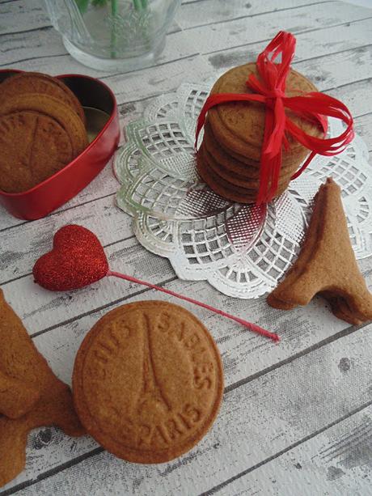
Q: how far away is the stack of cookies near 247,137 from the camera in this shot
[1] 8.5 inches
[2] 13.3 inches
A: [2]
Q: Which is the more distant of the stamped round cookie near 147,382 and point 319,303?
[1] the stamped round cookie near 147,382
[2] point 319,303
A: [2]
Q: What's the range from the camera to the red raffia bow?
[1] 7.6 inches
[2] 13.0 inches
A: [2]
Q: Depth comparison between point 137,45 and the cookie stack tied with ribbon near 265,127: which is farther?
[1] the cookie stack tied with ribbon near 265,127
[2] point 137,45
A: [2]
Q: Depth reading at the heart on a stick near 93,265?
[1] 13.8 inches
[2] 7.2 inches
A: [1]
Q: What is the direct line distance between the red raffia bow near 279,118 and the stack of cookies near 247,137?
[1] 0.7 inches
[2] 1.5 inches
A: [1]
